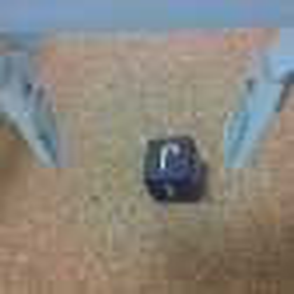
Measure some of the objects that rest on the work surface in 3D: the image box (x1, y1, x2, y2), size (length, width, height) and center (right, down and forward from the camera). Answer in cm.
- purple cube: [144, 136, 200, 203], [3.6, 3.5, 3.2], [2.0, 1.8, 27.0] cm

